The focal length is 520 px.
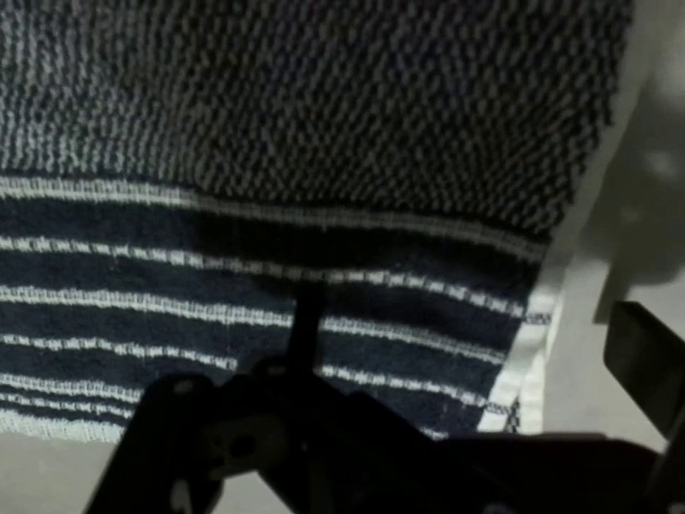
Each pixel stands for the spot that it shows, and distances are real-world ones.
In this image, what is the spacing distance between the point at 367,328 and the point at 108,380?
3.95 inches

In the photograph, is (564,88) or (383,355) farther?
(383,355)

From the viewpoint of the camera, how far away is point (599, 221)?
15.0 cm

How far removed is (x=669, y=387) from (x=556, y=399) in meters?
0.074

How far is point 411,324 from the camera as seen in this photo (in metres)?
0.153

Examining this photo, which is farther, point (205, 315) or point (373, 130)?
point (205, 315)

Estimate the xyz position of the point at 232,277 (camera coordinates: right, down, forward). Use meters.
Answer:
(-0.032, 0.006, 0.155)

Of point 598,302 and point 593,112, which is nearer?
point 593,112

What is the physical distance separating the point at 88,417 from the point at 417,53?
0.180 meters

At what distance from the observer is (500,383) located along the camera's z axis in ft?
0.525

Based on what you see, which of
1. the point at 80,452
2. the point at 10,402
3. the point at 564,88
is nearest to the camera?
the point at 564,88

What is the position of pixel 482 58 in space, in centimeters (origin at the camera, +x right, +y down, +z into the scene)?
(2.9, -4.1, 10.8)

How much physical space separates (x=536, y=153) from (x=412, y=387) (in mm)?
85

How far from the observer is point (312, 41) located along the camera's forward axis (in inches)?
4.44

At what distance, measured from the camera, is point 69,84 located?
5.09 inches

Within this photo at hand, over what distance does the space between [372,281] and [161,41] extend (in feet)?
0.256

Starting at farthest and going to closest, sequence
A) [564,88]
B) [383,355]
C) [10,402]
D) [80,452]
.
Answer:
[80,452]
[10,402]
[383,355]
[564,88]

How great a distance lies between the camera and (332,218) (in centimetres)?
13.7

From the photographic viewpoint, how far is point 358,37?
111mm

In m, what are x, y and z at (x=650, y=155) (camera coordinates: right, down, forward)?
(0.083, -0.027, 0.137)

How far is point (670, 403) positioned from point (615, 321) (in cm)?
3.2

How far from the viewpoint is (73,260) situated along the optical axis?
0.161 meters

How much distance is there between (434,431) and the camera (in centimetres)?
17.5
